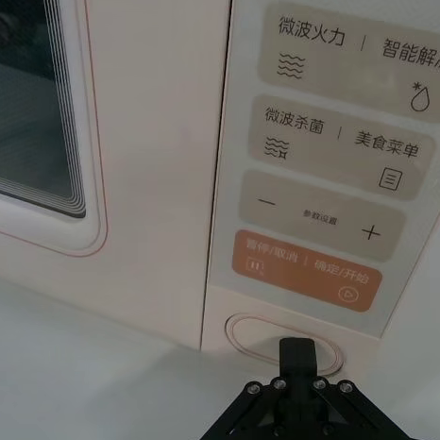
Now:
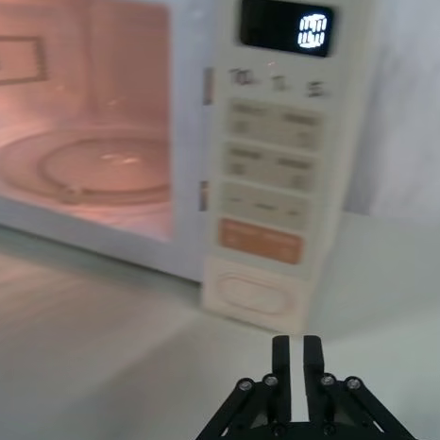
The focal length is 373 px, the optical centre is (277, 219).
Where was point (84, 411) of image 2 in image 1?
out of view
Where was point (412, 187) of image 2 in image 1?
out of view
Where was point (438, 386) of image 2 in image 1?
out of view
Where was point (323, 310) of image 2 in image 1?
[402, 345]
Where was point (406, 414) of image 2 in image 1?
out of view
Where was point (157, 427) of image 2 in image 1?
out of view
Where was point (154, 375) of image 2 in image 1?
out of view
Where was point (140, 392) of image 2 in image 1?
out of view
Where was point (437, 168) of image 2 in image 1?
out of view
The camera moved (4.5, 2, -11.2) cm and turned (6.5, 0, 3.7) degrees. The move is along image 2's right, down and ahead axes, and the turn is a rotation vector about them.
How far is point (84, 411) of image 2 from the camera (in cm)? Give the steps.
Match in image 1: out of view, so can't triangulate
Depth: about 22.8 cm
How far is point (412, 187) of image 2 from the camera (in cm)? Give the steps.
Match in image 1: out of view, so can't triangulate
Depth: about 56.5 cm
